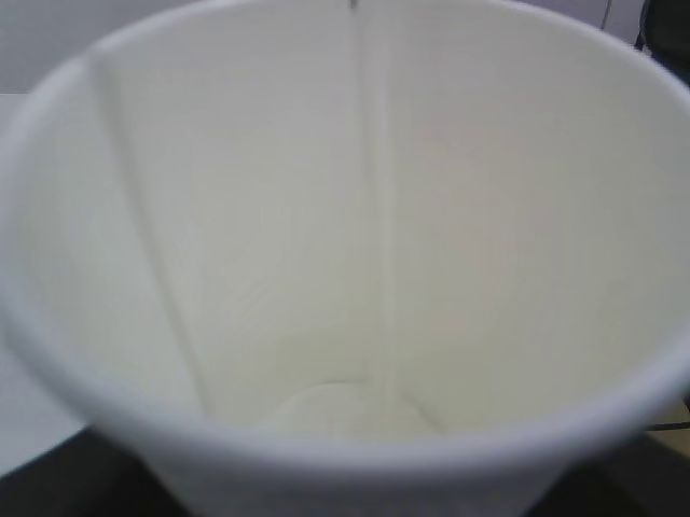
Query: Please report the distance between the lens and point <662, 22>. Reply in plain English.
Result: Measured from the camera, point <662, 22> is 30.3 cm away.
